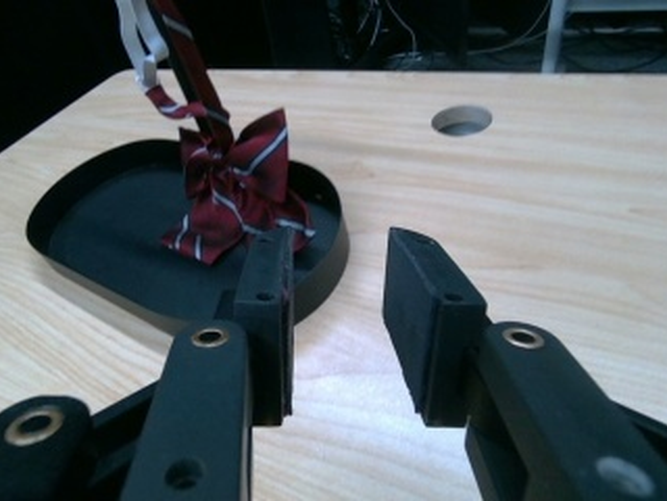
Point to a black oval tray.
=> (86,245)
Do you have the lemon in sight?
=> no
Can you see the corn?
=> no
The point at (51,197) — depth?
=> I'd estimate 15.7 inches.
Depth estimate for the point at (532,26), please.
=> Approximately 69.8 inches.
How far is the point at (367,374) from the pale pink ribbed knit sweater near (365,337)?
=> I can't spot any pale pink ribbed knit sweater.
